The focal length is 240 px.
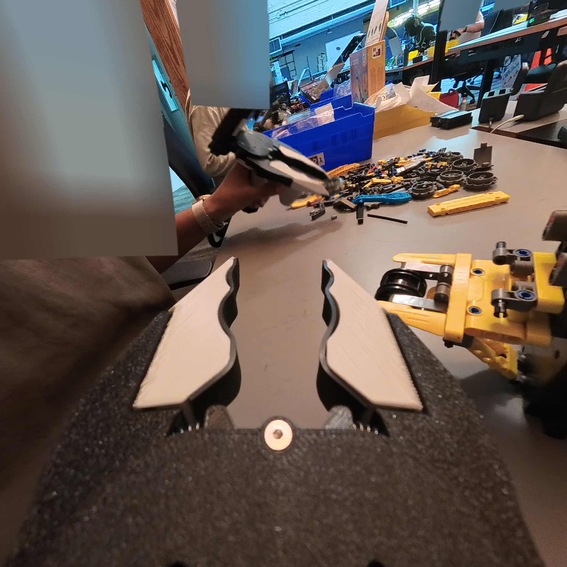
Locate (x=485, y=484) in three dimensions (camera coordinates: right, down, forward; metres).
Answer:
(0.041, 0.041, 0.048)

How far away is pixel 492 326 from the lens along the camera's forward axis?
121mm

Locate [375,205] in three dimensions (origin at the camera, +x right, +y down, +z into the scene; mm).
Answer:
(151, -128, 389)

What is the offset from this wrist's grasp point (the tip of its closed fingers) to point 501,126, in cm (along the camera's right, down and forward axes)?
(47.3, -32.7, 36.3)

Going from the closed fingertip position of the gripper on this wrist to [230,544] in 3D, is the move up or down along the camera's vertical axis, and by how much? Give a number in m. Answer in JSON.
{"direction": "down", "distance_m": 0.056}

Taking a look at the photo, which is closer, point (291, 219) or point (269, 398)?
point (269, 398)

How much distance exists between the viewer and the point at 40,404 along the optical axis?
16.9 centimetres

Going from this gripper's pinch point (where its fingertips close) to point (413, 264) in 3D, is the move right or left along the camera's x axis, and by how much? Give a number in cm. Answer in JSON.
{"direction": "right", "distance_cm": 9.2}

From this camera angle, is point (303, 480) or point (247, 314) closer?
point (303, 480)

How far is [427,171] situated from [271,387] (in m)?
0.446

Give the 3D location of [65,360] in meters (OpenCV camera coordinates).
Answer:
(-0.173, 0.061, 0.189)

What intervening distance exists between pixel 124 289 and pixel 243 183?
0.761 ft

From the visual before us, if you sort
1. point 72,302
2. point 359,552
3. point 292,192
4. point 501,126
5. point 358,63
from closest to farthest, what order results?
point 359,552 → point 72,302 → point 292,192 → point 501,126 → point 358,63

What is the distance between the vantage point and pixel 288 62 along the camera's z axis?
16.268ft

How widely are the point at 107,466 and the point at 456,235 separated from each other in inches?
14.06

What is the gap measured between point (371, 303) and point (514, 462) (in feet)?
0.439

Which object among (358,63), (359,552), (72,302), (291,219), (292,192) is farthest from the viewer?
(358,63)

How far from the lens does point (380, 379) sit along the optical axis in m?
0.068

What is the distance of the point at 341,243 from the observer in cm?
34.3

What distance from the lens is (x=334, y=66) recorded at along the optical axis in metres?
1.923

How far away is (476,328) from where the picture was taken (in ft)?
0.403

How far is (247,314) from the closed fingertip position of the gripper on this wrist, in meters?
0.147

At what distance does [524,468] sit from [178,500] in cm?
18.3

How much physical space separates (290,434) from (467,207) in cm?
38.4

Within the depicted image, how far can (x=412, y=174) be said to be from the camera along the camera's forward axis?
440mm

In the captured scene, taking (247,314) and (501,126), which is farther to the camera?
(501,126)

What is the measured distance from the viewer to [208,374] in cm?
6.9
